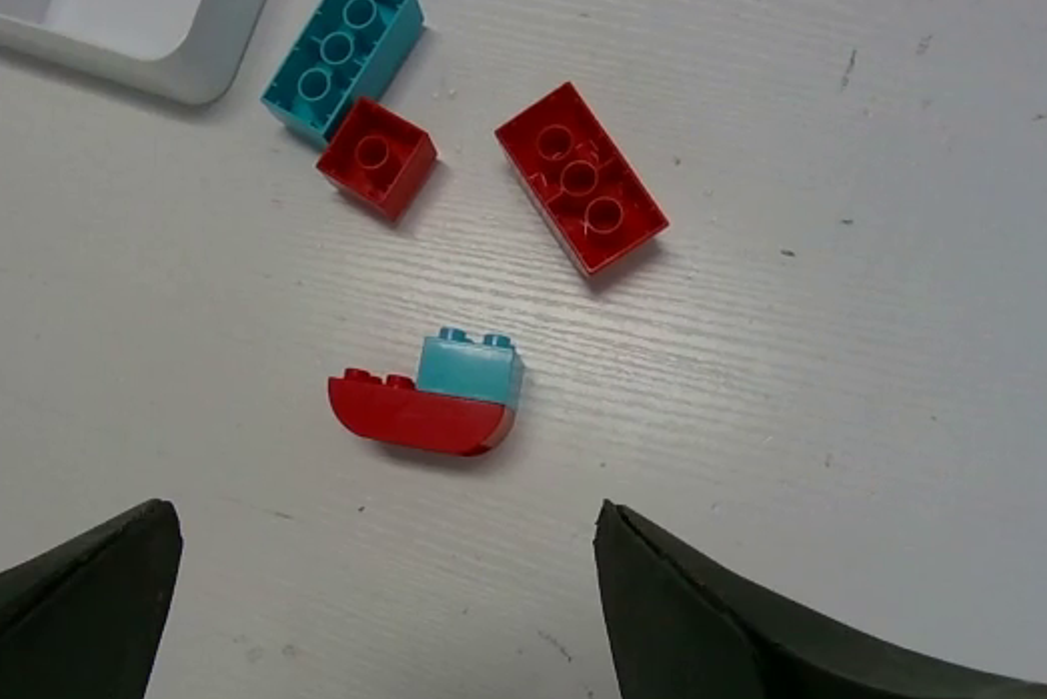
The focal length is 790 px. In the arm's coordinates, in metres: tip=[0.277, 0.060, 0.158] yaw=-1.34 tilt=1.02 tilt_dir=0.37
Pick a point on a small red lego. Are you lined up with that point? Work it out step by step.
Small red lego: at (585, 189)
Where the gripper would land if lowered straight down: (492, 527)
Offset right in the picture ≈ 0.036 m
Offset up in the picture ≈ 0.120 m
Picture right, in the arm's axes = (cos(yaw), sin(yaw)) = (cos(-1.34), sin(-1.34)) = (0.229, -0.973)
Picture up, in the arm's axes = (-sin(yaw), cos(yaw)) = (0.973, 0.229)
Move = offset right × picture right + offset up × picture up = 0.036 × (0.229, -0.973) + 0.120 × (0.973, 0.229) = (0.125, -0.008) m
Goal = tip + move = (0.277, 0.060) + (0.125, -0.008) = (0.402, 0.052) m
Distance to move = √(0.125² + (-0.008)²) = 0.125 m
Lined up (within 0.02 m)? 0.125 ≥ 0.02, so no
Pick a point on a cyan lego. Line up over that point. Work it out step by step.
Cyan lego: at (363, 33)
Where the gripper would land if lowered straight down: (492, 527)
Offset right in the picture ≈ -0.045 m
Offset up in the picture ≈ 0.185 m
Picture right, in the arm's axes = (cos(yaw), sin(yaw)) = (cos(-1.34), sin(-1.34)) = (0.229, -0.973)
Picture up, in the arm's axes = (-sin(yaw), cos(yaw)) = (0.973, 0.229)
Move = offset right × picture right + offset up × picture up = -0.045 × (0.229, -0.973) + 0.185 × (0.973, 0.229) = (0.170, 0.086) m
Goal = tip + move = (0.277, 0.060) + (0.170, 0.086) = (0.447, 0.146) m
Distance to move = √(0.170² + 0.086²) = 0.191 m
Lined up before moving (within 0.02 m)? 0.191 ≥ 0.02, so no
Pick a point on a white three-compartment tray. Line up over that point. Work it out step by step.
White three-compartment tray: at (159, 19)
Where the gripper would land if lowered straight down: (492, 527)
Offset right in the picture ≈ -0.143 m
Offset up in the picture ≈ 0.217 m
Picture right, in the arm's axes = (cos(yaw), sin(yaw)) = (cos(-1.34), sin(-1.34)) = (0.229, -0.973)
Picture up, in the arm's axes = (-sin(yaw), cos(yaw)) = (0.973, 0.229)
Move = offset right × picture right + offset up × picture up = -0.143 × (0.229, -0.973) + 0.217 × (0.973, 0.229) = (0.178, 0.189) m
Goal = tip + move = (0.277, 0.060) + (0.178, 0.189) = (0.455, 0.249) m
Distance to move = √(0.178² + 0.189²) = 0.260 m
Lined up before moving (within 0.02 m)? 0.260 ≥ 0.02, so no
